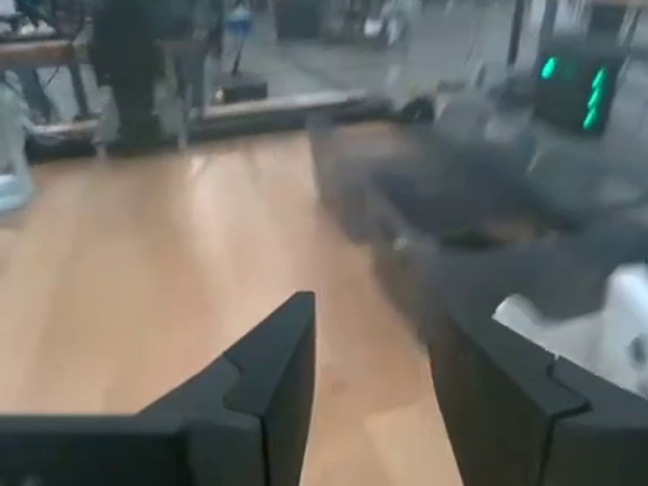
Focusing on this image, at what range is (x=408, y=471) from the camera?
0.792ft

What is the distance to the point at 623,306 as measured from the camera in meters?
0.238

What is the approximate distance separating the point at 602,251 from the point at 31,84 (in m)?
1.965

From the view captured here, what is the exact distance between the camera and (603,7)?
9.969 ft

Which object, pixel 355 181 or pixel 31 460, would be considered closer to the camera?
pixel 31 460

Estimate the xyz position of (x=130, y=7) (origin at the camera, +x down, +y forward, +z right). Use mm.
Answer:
(-240, 510, -197)

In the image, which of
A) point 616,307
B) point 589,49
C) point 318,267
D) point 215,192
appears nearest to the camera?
point 616,307

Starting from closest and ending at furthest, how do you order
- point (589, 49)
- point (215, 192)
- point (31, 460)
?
point (31, 460) → point (215, 192) → point (589, 49)

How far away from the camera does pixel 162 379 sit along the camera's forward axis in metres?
0.304

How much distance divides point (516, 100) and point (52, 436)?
400.4 cm

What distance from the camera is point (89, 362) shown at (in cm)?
32.0

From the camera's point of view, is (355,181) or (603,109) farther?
(603,109)

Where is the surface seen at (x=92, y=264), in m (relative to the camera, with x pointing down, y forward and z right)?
(0.018, 0.429, -0.197)

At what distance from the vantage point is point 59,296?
1.274 ft

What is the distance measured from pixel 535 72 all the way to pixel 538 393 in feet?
12.153

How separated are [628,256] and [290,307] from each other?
277 millimetres

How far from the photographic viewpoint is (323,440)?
26.0 cm

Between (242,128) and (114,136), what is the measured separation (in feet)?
0.564

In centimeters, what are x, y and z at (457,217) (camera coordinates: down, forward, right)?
(-2.4, 46.6, 12.2)

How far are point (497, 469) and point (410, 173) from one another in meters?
0.382

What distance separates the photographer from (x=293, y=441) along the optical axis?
8.5 cm

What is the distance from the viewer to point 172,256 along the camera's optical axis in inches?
17.13
